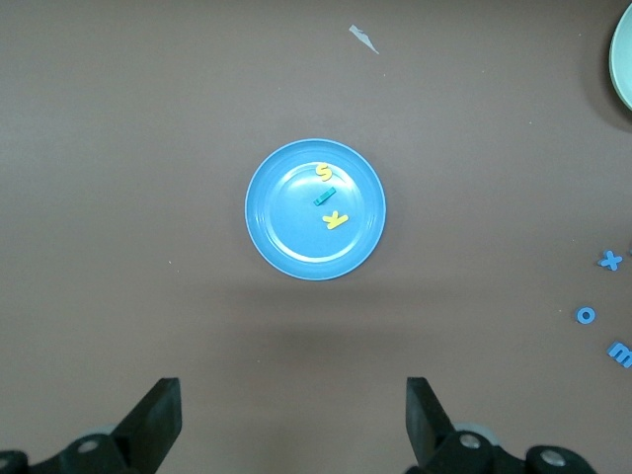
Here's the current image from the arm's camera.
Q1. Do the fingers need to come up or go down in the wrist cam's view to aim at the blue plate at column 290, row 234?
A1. In the picture, up.

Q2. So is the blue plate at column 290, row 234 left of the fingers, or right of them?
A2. Easy: left.

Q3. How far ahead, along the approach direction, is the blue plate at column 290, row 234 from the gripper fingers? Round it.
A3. Roughly 40 cm ahead of the tips.

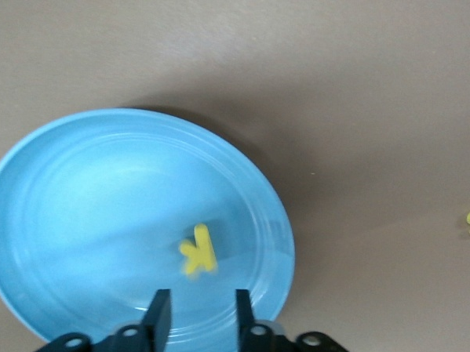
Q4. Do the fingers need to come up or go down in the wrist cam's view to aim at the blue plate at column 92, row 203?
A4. In the picture, up.

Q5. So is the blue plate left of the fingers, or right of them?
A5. Easy: left.

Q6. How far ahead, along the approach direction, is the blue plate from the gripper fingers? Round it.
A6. Roughly 4 cm ahead of the tips.

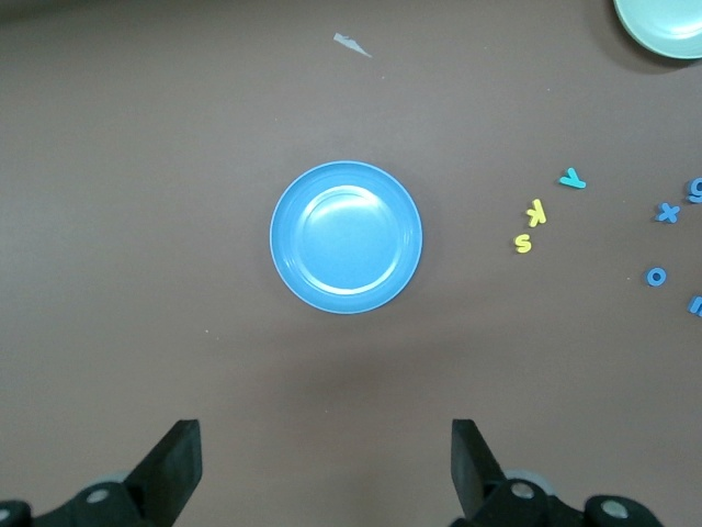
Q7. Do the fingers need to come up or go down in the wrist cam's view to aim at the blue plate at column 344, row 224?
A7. In the picture, up.

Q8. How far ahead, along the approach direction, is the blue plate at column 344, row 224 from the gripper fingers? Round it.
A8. Roughly 41 cm ahead of the tips.

